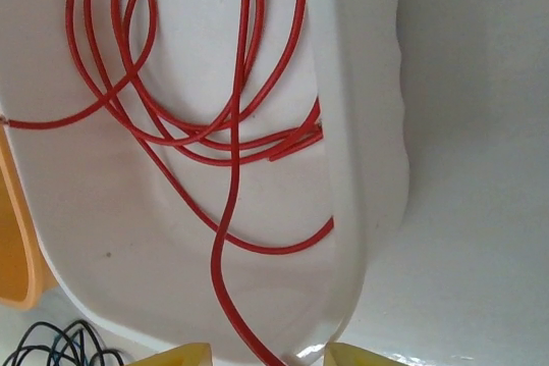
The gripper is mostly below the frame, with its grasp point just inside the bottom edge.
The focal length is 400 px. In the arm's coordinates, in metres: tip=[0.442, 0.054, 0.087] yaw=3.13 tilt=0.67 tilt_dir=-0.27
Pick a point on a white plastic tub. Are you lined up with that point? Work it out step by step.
White plastic tub: at (125, 247)
Going straight down, the gripper lands at: (288, 345)
Gap right in the image ≈ -0.119 m
Gap up in the image ≈ -0.012 m, after correcting for the viewing angle (in raw pixels, the point is above the landing spot)
Image right, in the arm's axes = (cos(yaw), sin(yaw)) = (cos(3.13), sin(3.13)) = (-1.000, 0.012)
Image up, in the arm's axes = (-sin(yaw), cos(yaw)) = (-0.012, -1.000)
Move = gap right · image right + gap up · image up = -0.119 · (-1.000, 0.012) + (-0.012) · (-0.012, -1.000) = (0.119, 0.011) m
Goal = tip + move = (0.442, 0.054) + (0.119, 0.011) = (0.561, 0.065) m
Length of the move = √(0.119² + 0.011²) = 0.120 m
Lined up (within 0.02 m)? 0.120 ≥ 0.02, so no
